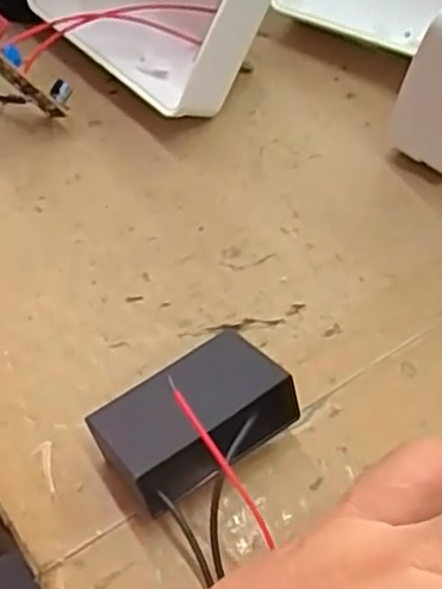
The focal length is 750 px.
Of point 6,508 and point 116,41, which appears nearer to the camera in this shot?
point 6,508

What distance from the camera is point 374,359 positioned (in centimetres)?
22.3

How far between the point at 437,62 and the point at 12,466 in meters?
0.17

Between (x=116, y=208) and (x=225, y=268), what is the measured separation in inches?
1.80

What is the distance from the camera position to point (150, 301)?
0.781ft

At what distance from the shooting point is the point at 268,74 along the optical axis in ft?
0.99

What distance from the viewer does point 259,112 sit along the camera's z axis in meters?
0.29

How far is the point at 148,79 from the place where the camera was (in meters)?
0.29

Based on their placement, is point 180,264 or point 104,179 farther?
point 104,179

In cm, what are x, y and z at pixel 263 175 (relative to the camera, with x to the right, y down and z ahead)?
(1.5, -4.1, 26.9)

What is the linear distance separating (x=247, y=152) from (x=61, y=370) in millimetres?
107

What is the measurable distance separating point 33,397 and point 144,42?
0.462ft

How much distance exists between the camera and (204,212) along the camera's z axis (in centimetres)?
26.1

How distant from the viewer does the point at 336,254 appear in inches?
9.72

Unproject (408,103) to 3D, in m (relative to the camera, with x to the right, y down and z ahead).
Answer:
(0.062, -0.063, 0.253)

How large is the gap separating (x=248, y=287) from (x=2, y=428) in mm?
86

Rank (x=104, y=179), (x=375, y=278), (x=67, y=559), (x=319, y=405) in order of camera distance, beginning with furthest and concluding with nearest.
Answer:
(x=104, y=179), (x=375, y=278), (x=319, y=405), (x=67, y=559)

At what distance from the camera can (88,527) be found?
195 millimetres

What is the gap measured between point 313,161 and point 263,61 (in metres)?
0.06

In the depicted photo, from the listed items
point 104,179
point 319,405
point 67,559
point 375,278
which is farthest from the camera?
point 104,179

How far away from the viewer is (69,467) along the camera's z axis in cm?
20.5

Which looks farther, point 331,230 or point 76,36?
point 76,36

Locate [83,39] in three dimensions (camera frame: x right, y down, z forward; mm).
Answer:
(-49, -91, 285)
